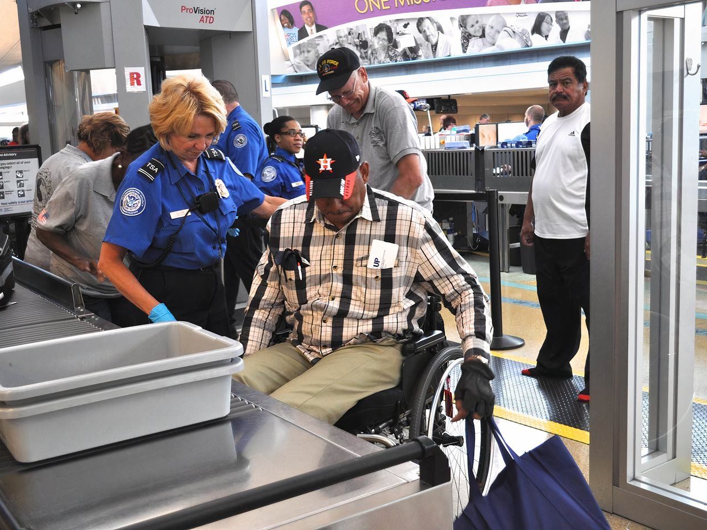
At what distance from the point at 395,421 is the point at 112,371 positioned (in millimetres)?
1175

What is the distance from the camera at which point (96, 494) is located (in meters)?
1.10

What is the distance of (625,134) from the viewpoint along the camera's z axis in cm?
239

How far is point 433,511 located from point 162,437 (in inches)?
19.2

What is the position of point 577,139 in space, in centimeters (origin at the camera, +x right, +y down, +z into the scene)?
(109, -61, 356)

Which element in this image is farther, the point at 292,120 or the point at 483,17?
the point at 483,17

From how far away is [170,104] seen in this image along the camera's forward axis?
2295mm

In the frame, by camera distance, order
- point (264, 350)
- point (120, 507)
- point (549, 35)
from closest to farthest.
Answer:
point (120, 507) < point (264, 350) < point (549, 35)

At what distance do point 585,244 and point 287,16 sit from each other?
2341cm

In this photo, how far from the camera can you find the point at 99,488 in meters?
1.12

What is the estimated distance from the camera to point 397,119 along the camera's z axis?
328 centimetres

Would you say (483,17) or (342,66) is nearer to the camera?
(342,66)

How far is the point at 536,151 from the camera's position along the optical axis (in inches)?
152

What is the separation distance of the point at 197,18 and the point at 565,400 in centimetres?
396

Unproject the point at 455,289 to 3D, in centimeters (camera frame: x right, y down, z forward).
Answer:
(31, 7, 220)

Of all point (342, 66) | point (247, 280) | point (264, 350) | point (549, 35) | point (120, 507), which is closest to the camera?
point (120, 507)

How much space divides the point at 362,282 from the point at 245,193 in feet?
2.66

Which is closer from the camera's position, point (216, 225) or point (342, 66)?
point (216, 225)

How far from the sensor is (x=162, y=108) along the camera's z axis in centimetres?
231

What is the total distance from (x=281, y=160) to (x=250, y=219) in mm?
438

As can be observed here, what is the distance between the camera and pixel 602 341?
2.53 m

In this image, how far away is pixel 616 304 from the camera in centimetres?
247

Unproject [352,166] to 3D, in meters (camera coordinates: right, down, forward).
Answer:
(0.00, -0.29, 2.16)
